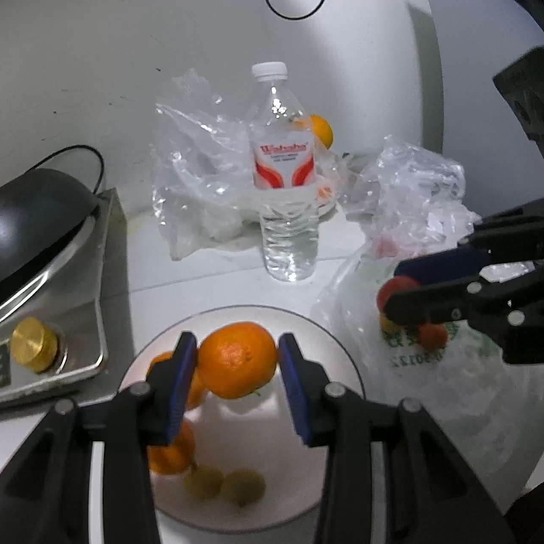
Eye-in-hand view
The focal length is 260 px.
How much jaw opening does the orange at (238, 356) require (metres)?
About 0.038 metres.

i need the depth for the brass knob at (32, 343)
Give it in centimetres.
About 14.0 centimetres.

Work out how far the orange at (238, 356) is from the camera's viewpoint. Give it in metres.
About 0.109 metres.

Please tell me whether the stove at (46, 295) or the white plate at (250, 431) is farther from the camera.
The stove.

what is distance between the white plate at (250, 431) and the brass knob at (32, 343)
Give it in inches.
About 6.6 inches.

